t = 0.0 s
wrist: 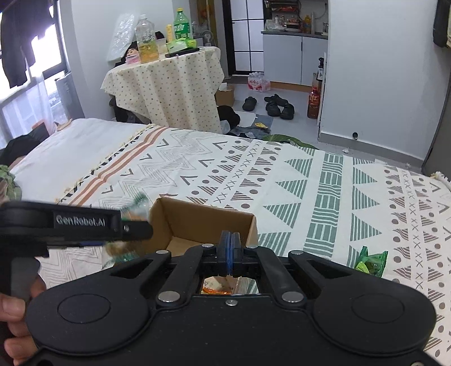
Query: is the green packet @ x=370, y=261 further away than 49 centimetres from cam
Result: No
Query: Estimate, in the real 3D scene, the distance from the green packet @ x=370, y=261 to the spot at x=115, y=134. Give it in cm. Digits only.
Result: 90.4
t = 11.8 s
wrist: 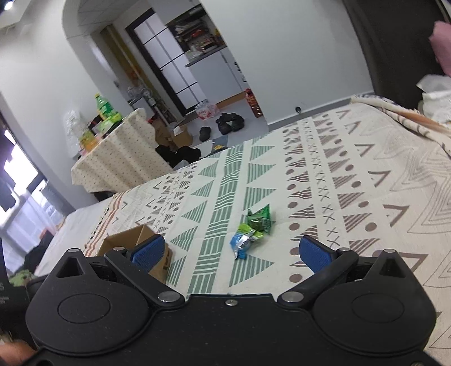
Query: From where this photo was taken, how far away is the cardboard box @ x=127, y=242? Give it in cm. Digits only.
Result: 41.2
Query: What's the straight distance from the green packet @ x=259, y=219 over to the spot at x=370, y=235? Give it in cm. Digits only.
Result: 17.9
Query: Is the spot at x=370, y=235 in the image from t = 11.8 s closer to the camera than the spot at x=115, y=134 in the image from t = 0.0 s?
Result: Yes
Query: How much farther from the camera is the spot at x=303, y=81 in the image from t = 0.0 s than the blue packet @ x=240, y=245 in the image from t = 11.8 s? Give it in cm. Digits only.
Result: 189.8
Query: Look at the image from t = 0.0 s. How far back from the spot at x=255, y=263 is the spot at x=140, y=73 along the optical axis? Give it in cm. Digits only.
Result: 59.9
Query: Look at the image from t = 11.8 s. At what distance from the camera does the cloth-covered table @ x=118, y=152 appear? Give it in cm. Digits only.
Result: 92.5
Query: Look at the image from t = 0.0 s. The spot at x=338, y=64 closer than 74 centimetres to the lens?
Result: No
